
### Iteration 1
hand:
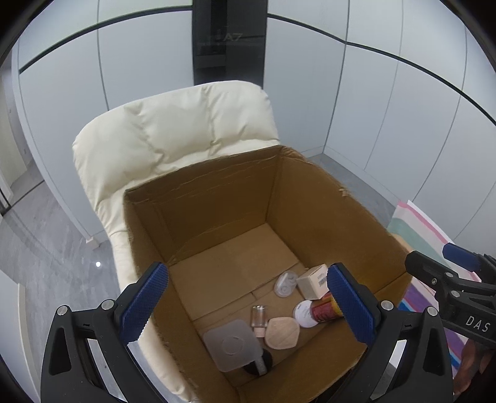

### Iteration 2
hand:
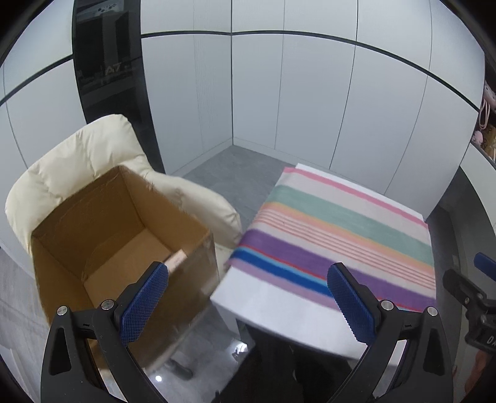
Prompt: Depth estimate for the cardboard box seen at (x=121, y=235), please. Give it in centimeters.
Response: Roughly 43 centimeters

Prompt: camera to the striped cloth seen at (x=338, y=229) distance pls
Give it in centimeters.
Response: Roughly 45 centimeters

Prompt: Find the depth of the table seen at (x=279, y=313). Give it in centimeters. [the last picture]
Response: Roughly 31 centimeters

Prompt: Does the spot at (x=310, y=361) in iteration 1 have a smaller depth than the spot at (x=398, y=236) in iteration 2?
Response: Yes

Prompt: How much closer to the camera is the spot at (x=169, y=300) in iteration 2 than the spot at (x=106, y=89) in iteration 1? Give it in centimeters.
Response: 24 centimeters

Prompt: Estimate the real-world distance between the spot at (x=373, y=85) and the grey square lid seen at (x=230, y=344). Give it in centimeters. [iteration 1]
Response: Roughly 154 centimeters

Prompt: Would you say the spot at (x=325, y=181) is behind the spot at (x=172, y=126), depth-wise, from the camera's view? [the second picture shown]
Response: No

